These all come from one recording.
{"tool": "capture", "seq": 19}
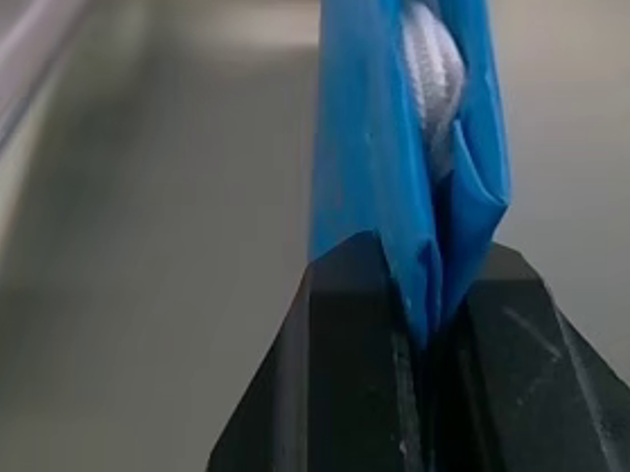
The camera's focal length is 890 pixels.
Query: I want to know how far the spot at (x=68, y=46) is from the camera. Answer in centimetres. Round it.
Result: 23 cm
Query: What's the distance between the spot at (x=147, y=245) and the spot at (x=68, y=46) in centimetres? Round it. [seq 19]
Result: 8 cm
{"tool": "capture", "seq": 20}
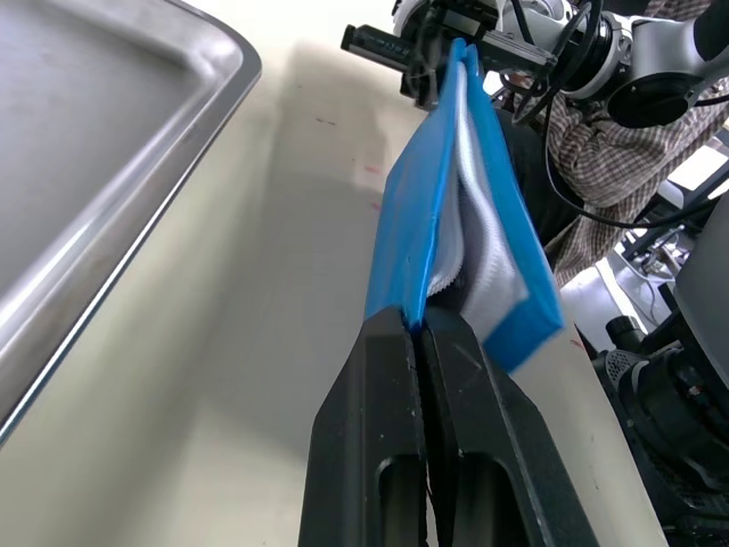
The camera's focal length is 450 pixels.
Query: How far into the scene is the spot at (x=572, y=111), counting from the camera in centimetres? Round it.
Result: 82 cm
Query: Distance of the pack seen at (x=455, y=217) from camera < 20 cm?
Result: yes
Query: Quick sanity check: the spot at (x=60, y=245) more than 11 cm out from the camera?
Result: yes
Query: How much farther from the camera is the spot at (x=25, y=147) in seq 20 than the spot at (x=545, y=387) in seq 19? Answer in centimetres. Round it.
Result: 11 cm
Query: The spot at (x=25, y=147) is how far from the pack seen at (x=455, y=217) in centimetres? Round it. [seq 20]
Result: 17 cm
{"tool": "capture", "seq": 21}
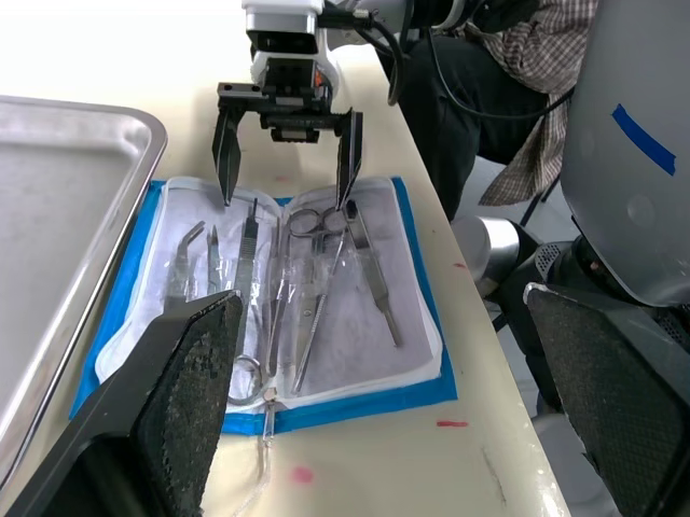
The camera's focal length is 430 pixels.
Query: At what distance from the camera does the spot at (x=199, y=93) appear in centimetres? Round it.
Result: 39 cm
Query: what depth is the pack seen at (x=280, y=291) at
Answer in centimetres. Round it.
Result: 25 cm
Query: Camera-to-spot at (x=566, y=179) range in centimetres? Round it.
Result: 31 cm
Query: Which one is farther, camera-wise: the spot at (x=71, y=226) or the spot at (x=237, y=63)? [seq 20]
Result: the spot at (x=237, y=63)
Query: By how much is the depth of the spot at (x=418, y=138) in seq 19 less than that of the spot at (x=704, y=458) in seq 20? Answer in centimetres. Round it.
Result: 21 cm
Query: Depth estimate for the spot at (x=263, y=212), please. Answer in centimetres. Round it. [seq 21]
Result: 29 cm
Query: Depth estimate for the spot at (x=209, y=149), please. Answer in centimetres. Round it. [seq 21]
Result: 34 cm
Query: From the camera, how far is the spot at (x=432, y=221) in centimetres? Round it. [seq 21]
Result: 31 cm
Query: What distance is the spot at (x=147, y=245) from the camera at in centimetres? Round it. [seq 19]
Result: 18 cm
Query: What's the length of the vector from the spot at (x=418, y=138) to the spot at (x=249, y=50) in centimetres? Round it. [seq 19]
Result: 17 cm
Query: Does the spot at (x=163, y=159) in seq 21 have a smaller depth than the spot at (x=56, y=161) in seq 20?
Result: no
